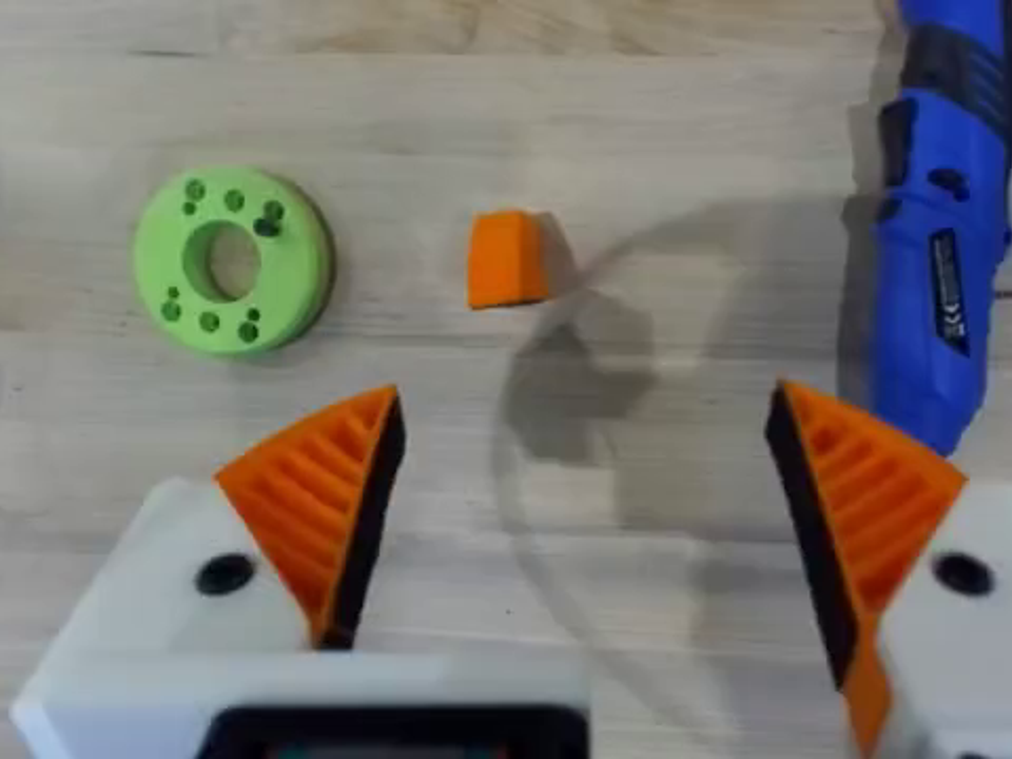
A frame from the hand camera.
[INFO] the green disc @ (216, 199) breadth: 0.09 meters
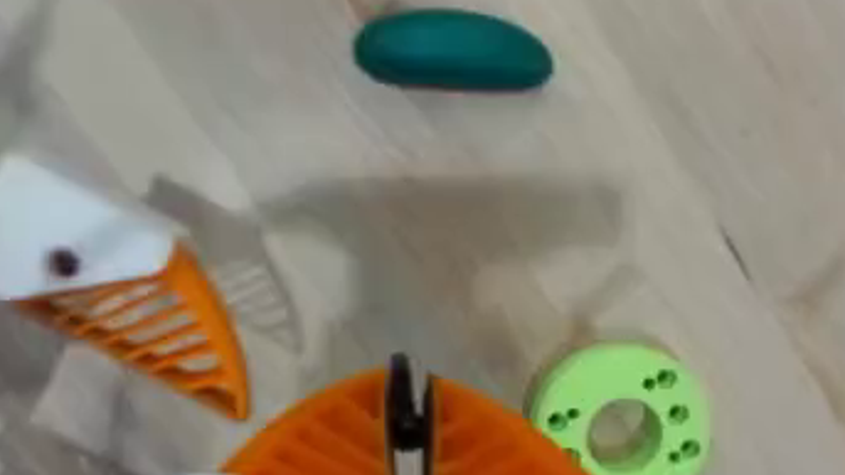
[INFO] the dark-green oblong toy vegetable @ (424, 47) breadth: 0.03 meters
